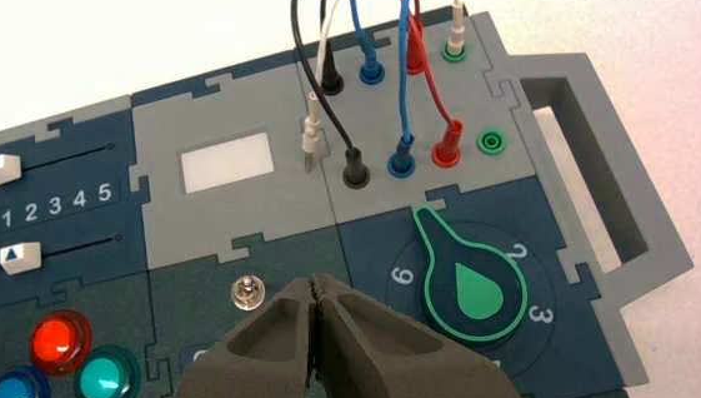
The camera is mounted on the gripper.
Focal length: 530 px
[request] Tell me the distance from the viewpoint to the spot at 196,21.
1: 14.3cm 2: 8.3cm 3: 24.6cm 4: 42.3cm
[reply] 4
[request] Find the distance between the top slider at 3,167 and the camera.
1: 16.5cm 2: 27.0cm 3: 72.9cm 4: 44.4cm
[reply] 2
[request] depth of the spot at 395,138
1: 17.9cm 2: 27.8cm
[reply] 2
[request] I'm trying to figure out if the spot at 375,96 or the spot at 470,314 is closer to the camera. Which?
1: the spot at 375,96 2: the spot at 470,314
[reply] 2
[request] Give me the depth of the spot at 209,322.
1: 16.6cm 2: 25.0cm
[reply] 2
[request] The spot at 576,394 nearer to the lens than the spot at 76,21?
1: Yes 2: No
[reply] 1
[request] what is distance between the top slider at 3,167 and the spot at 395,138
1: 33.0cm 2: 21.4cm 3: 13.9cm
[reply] 2
